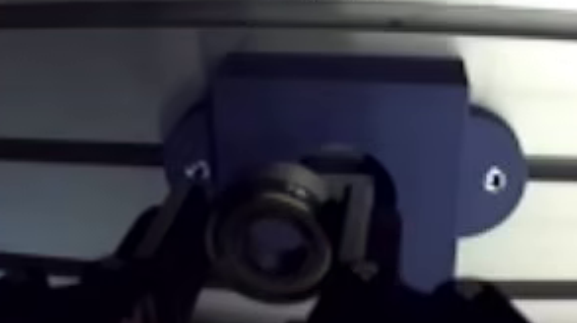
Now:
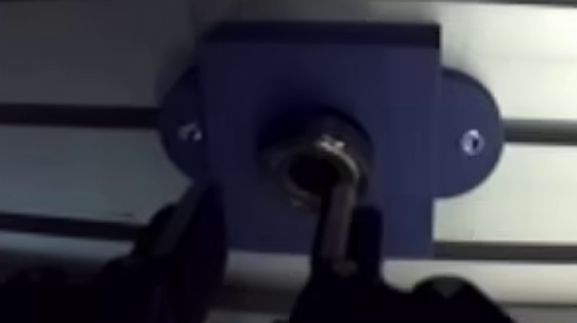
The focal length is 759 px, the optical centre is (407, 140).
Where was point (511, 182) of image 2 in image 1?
[532, 219]
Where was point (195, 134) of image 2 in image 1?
[203, 172]
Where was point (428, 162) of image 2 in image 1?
[451, 201]
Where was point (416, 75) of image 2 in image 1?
[441, 112]
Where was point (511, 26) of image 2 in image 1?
[533, 61]
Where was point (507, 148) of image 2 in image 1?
[530, 186]
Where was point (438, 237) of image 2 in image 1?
[460, 275]
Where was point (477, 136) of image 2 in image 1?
[499, 174]
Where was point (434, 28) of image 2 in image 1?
[458, 63]
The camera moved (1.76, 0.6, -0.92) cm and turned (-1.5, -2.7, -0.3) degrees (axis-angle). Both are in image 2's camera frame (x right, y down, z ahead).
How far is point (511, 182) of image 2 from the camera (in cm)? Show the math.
In image 1: (532, 219)
Lens distortion: small
With the camera's turn undone = (532, 219) rotated by (1.5, 2.7, 0.3) degrees = (568, 200)
Disparity in x = 568 - 511 = 57 px
Pixels from centre = 568 - 407 = 161 px
Depth = (focal length * move right - pixels from centre * move ahead) / disparity = (759 * 1.76 - 161 * (-0.92)) / 57 = (1335.84 - (-148.12)) / 57 = 1483.96 / 57 = 26.0 cm
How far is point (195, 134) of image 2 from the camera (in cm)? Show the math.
In image 1: (203, 172)
Lens distortion: too large to triangulate
Depth by eye ~ 25.4 cm
